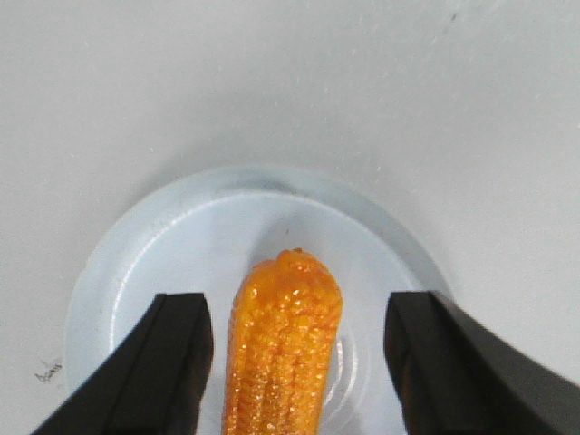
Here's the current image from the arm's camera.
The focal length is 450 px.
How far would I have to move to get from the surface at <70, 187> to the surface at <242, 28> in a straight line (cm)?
Approx. 11 centimeters.
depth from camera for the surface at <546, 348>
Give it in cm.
Approx. 21 centimeters.
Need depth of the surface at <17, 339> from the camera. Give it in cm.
Approx. 23 centimeters.
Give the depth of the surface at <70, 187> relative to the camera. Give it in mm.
Approx. 219 millimeters.
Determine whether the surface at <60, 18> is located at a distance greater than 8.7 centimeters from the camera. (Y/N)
Y.
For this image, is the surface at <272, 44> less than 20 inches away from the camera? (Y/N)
Y.
